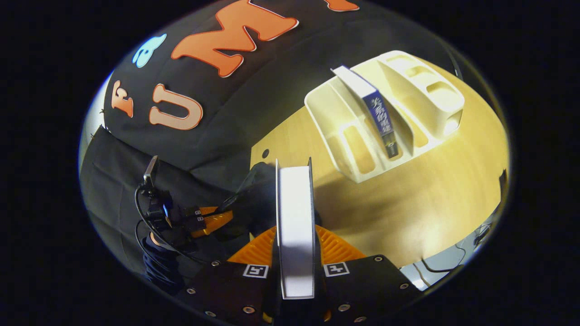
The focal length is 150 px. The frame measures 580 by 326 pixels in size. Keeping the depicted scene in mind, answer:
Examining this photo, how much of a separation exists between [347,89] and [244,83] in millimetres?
384

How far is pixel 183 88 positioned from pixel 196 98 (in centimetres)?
9.1

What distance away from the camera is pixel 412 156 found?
0.281 meters

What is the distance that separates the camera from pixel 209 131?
0.665m

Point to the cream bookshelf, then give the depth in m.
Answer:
(344,131), 0.456 m

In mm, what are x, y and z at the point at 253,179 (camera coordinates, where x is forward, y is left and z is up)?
(566, 150, -56)

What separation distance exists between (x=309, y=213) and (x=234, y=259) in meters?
0.079

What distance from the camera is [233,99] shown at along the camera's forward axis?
525 millimetres

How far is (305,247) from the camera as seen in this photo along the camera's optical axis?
0.110m

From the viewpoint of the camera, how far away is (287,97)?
1.887ft

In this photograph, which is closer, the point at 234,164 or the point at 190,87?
the point at 190,87

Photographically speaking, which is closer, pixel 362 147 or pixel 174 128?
pixel 362 147

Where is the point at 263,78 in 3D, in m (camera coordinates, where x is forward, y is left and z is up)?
(0.452, 0.105, 0.386)

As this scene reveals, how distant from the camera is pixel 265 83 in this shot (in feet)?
1.569

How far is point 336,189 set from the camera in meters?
0.414

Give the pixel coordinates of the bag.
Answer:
(260,190)

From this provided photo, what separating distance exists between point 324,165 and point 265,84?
0.423 m

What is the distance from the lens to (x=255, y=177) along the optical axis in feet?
1.864
